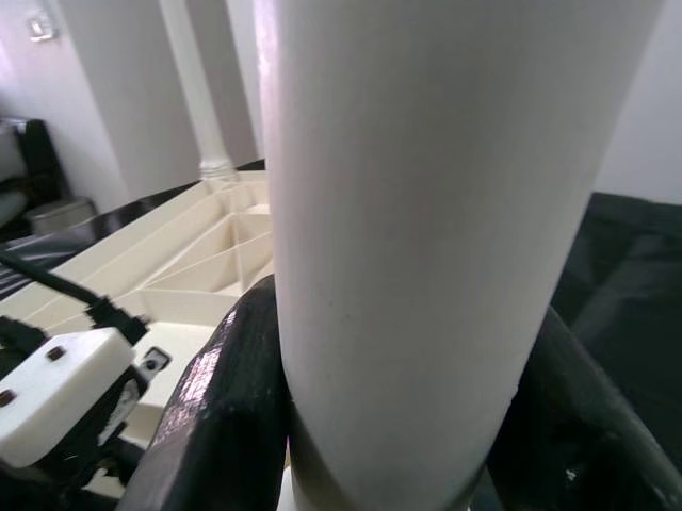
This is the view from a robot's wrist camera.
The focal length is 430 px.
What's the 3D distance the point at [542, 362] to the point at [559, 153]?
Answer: That's roughly 1.2 in.
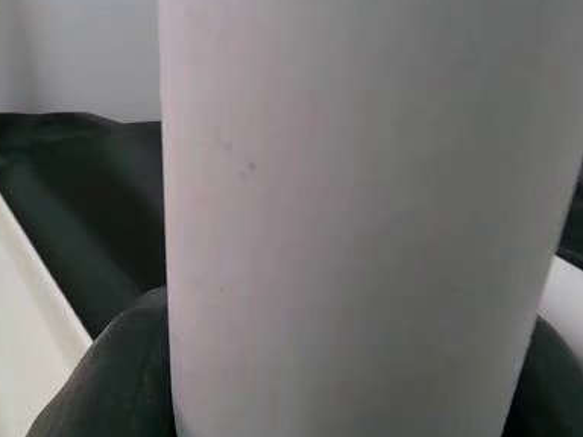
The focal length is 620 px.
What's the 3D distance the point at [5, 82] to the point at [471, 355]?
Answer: That's roughly 22.4 in.
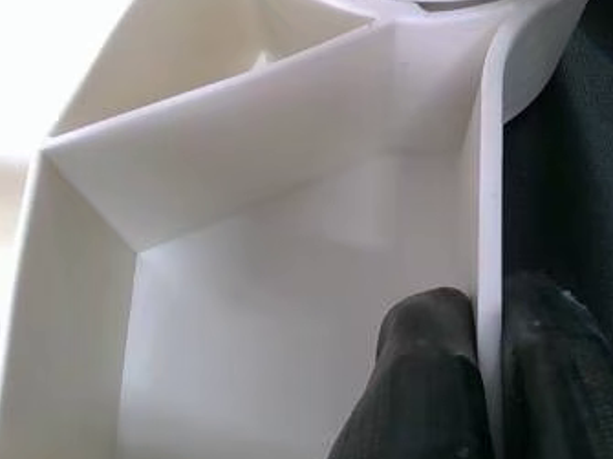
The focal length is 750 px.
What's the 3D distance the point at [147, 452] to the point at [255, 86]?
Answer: That's roughly 2.4 in.
